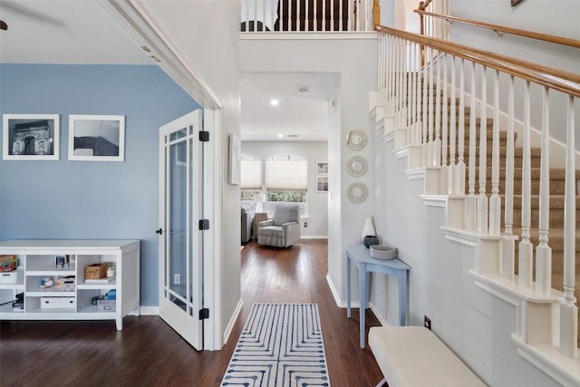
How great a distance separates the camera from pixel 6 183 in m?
2.78

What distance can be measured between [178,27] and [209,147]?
0.96 m

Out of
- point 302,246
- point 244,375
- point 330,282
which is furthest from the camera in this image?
point 302,246

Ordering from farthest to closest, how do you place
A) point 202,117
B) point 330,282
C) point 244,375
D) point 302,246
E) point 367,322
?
point 302,246 > point 330,282 > point 367,322 > point 202,117 > point 244,375

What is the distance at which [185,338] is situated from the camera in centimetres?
236

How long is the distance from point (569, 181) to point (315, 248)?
549 cm

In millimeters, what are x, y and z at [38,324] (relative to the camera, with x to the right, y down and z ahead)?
(-2497, 1296, 2639)

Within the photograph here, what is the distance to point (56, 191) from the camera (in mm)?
2816

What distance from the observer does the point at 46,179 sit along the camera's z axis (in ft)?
9.21

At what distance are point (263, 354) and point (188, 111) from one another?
2501 millimetres

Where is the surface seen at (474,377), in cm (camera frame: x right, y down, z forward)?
(87, 87, 125)

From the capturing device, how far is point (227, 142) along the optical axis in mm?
2441

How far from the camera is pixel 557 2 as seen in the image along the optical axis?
7.07 ft

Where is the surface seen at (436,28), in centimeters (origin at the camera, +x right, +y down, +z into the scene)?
(183, -206, 332)

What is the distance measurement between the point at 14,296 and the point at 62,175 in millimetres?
1315

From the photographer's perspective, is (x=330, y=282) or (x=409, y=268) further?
(x=330, y=282)

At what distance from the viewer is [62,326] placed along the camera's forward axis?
259cm

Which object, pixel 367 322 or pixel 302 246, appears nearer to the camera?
pixel 367 322

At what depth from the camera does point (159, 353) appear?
2.16 meters

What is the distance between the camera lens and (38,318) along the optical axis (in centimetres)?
254

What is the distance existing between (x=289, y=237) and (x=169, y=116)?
3940mm

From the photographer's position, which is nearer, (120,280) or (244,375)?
(244,375)

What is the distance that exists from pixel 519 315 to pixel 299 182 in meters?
6.62
